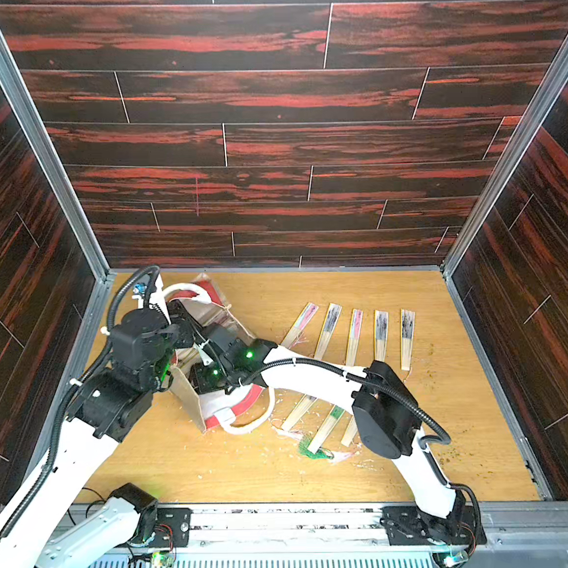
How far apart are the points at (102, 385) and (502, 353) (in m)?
1.009
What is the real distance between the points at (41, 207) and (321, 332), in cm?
82.3
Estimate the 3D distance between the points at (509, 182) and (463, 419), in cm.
63.9
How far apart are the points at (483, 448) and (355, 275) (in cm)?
61.4
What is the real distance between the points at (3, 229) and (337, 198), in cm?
82.8
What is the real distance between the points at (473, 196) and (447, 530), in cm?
87.1
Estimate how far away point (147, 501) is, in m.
0.662
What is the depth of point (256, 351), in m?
0.657
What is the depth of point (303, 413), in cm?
89.4
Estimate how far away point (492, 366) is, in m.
1.035
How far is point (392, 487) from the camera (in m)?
0.800
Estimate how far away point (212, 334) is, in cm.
68.0
